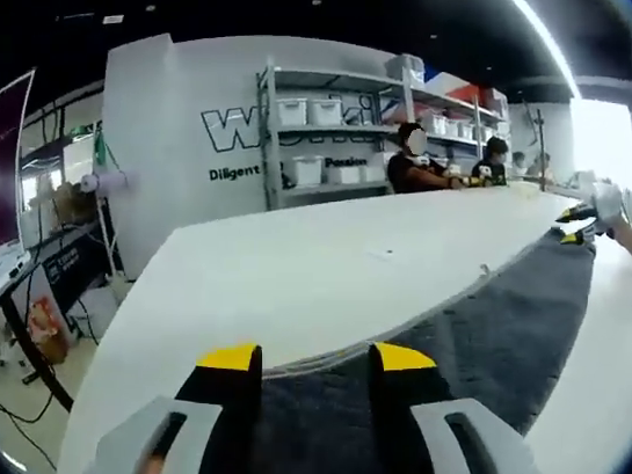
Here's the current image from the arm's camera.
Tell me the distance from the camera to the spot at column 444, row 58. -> I'd estimate 2.7 meters.
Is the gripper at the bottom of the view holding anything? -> It seems to be at the dark cloth's edge, but a firm hold isn't clear.
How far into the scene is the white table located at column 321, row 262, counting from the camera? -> The camera is 0.4 meters from the white table located at column 321, row 262.
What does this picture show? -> A gripper with yellow-tipped black jaws is over a dark grey cloth on a large white table, with people seated at the far end and shelves of white bins against the wall.
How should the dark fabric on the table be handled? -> Pinch it by its edge or corners and move it slowly so it stays flat and doesn't bunch up.
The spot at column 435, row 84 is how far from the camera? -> I'd say 3.2 meters.
